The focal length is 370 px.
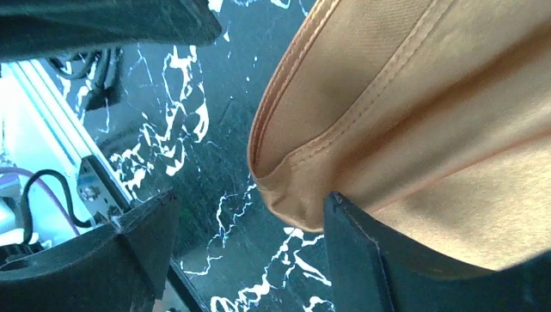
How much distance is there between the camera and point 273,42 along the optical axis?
178 mm

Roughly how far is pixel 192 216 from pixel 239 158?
0.263ft

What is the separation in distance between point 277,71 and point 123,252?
99 millimetres

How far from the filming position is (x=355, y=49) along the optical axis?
0.148m

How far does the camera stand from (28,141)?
1.545 ft

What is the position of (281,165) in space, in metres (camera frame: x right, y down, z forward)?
(0.003, 0.004, 0.171)

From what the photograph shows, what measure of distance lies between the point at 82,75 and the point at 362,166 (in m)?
0.263

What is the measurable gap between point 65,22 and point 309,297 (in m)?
0.186

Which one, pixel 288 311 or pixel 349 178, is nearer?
pixel 349 178

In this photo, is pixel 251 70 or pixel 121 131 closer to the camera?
pixel 251 70

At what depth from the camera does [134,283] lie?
10.1 cm

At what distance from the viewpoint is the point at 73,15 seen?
10.7 cm

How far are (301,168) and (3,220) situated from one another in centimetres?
60.7

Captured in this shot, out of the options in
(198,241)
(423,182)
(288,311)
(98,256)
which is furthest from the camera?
(198,241)

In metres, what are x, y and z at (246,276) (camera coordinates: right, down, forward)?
(-0.020, 0.082, 0.254)

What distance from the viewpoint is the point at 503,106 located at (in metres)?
0.118

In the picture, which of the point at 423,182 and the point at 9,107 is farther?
the point at 9,107

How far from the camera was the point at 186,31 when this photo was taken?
0.129 metres

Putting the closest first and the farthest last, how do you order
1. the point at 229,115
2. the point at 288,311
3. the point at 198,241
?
1. the point at 229,115
2. the point at 288,311
3. the point at 198,241

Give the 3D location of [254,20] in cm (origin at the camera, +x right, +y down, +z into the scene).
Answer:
(-1.1, -6.6, 18.1)

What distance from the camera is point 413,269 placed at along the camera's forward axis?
0.068 metres

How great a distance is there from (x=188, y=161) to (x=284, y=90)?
117 mm

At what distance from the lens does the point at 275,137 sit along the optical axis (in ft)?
0.557
